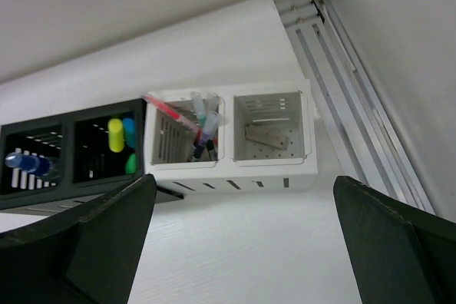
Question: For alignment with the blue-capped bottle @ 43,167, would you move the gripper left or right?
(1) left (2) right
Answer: 1

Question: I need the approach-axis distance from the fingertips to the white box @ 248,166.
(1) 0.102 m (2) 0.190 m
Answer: 1

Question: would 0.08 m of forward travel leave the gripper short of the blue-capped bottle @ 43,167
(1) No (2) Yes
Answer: 2

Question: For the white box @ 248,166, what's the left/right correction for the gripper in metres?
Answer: 0.005 m right

